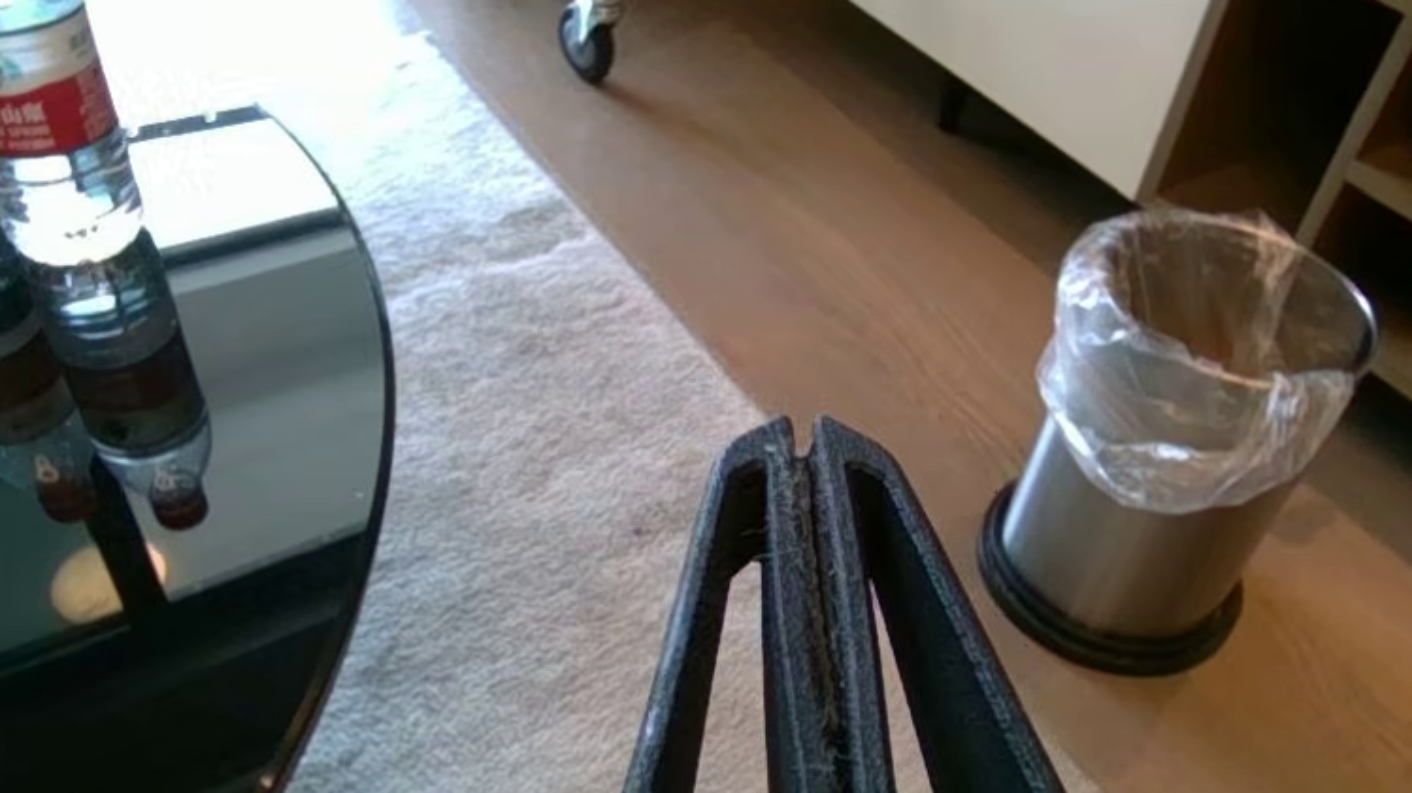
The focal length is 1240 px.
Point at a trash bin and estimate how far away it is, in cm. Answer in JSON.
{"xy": [1143, 449], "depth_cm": 83.0}
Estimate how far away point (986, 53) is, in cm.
145.3
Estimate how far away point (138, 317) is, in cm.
53.9
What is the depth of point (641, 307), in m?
1.30
